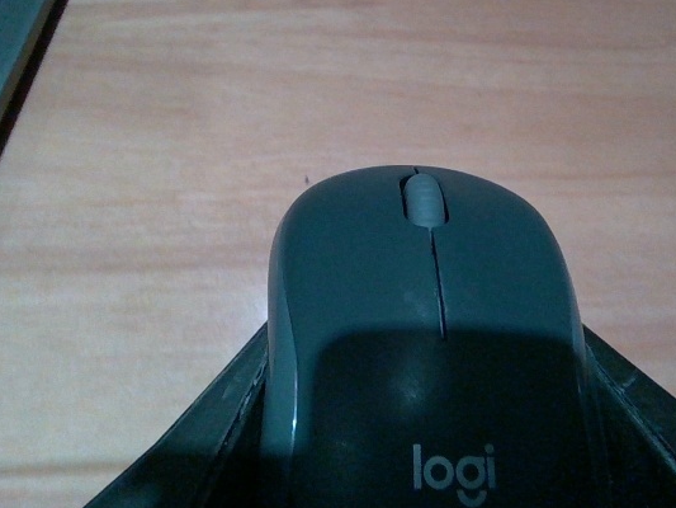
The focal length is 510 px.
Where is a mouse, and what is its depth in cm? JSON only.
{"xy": [430, 387], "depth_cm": 7.1}
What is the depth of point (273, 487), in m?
0.071
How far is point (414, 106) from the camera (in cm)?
17.0
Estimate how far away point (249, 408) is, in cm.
7.2
